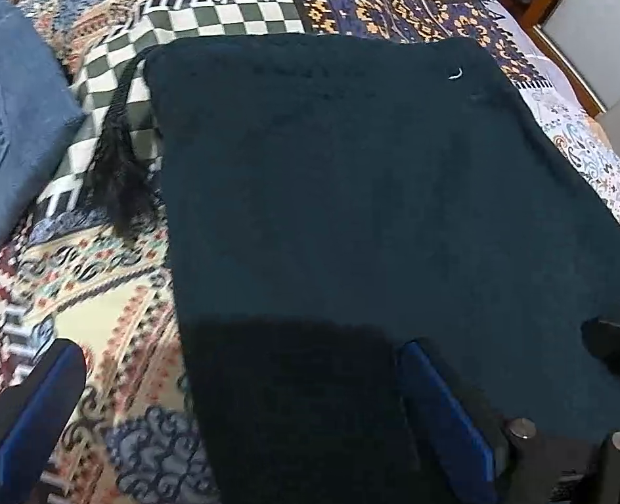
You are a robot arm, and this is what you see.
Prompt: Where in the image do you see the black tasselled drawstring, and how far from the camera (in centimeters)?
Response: (123,163), 15.2 centimeters

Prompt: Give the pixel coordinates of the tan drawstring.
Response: I don't see any tan drawstring in this image.

